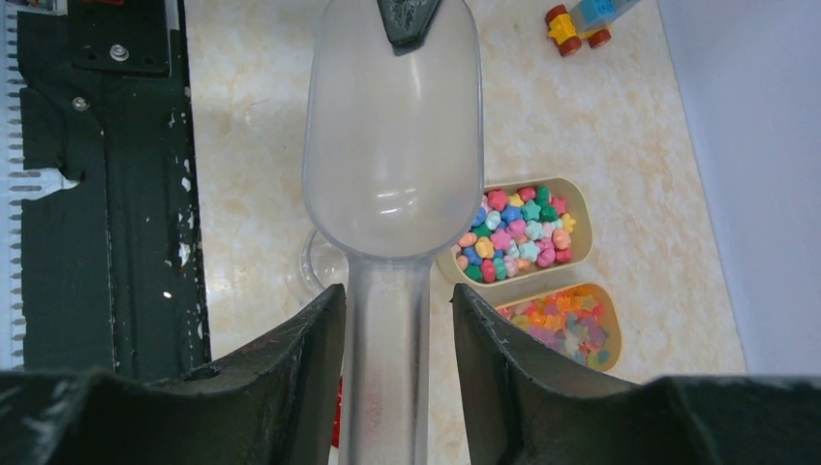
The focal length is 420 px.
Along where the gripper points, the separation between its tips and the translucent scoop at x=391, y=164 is 3.8 cm.
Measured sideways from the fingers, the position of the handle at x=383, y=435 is 0.5 cm left.
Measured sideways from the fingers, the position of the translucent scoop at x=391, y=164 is 0.3 cm left.
